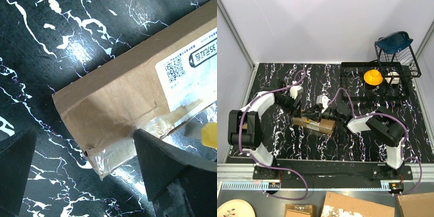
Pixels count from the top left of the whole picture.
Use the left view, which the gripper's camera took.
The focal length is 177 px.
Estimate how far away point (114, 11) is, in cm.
18.7
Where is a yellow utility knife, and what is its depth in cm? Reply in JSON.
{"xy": [216, 135], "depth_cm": 13.0}
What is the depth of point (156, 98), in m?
0.147
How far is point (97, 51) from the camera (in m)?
0.193
